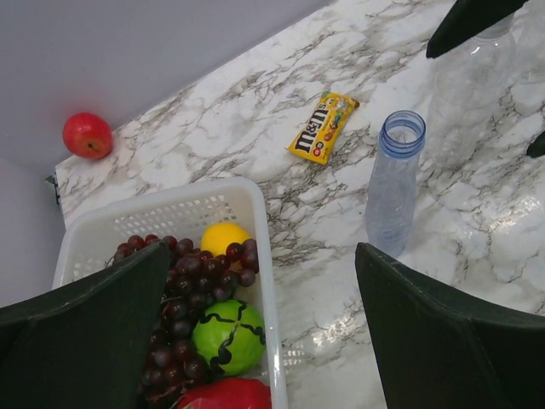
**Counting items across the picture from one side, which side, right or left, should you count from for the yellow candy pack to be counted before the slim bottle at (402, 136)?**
Left.

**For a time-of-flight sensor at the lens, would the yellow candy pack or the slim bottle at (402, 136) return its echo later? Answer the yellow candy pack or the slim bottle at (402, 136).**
The yellow candy pack.

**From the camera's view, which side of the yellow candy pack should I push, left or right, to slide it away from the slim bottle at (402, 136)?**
Right.

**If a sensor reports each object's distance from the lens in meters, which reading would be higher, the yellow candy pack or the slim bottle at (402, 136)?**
The yellow candy pack.

